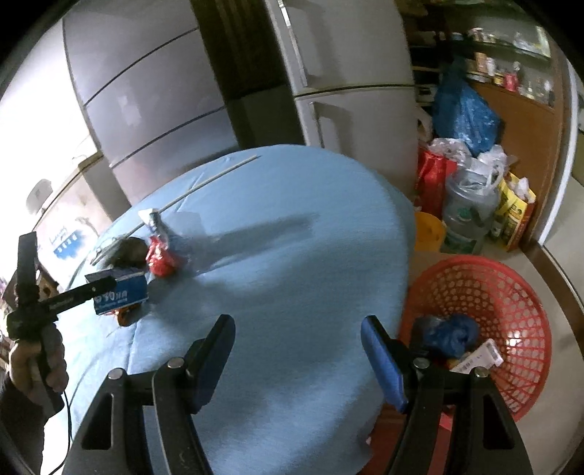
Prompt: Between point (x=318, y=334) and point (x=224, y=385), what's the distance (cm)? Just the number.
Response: 9.9

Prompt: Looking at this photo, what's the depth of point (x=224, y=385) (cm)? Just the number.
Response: 17.2

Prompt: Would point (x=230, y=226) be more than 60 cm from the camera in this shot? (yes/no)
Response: No.

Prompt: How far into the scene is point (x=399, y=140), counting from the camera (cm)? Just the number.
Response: 79.0

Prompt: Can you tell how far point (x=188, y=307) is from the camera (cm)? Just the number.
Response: 24.8

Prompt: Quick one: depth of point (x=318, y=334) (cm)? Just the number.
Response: 19.0

